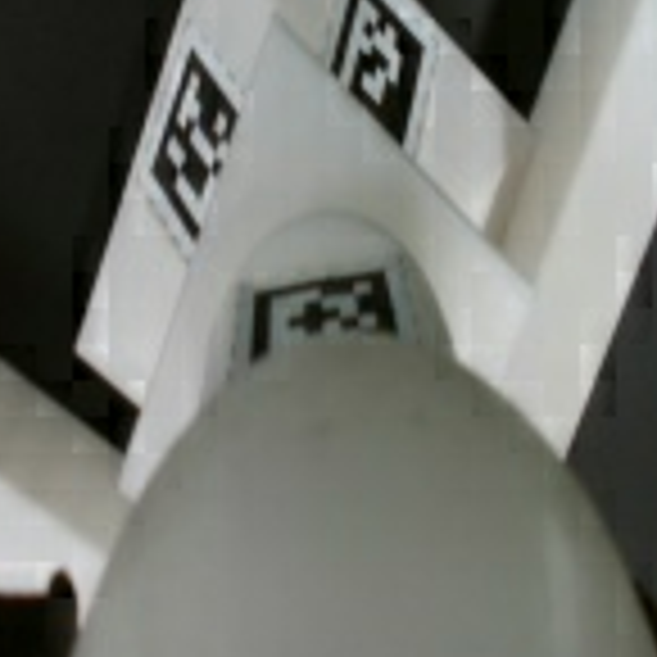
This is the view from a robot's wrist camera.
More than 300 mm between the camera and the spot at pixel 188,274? no
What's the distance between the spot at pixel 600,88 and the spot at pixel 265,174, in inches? 3.2 in
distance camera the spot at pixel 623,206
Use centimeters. 16.1 cm
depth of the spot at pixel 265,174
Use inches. 4.8 in
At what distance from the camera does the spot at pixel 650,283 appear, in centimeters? 20.0 cm
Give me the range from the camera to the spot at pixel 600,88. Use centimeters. 15.9 cm
